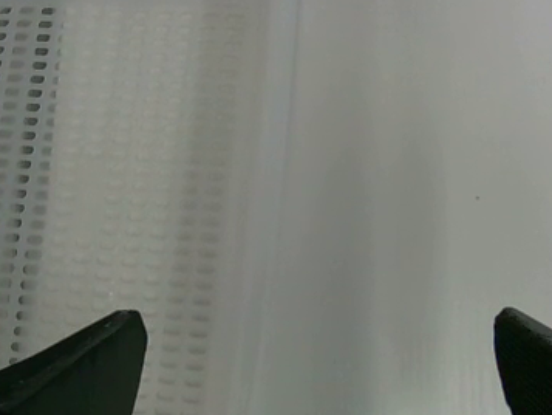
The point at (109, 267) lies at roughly 37 cm from the camera.
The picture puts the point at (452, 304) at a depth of 35 cm.
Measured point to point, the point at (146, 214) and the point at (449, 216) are 18 cm apart.
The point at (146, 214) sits 38 cm from the camera.
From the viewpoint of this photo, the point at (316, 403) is 34 cm away.
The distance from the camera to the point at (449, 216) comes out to 36 cm.
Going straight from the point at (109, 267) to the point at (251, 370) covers 11 cm.
